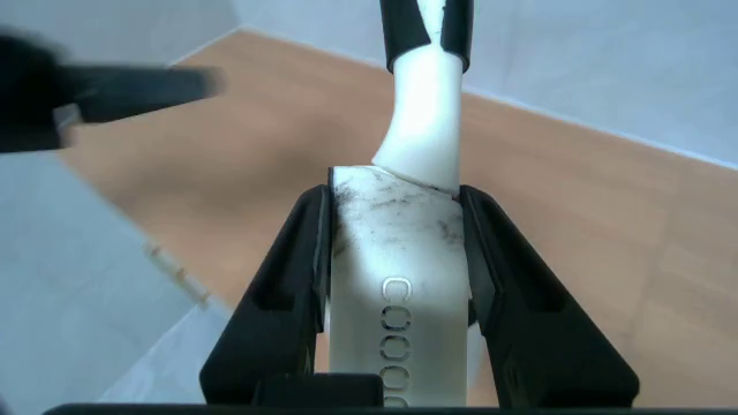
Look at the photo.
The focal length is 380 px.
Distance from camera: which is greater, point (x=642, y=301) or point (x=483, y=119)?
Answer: point (x=483, y=119)
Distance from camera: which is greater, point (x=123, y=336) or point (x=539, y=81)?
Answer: point (x=123, y=336)
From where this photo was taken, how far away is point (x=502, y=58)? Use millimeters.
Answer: 652
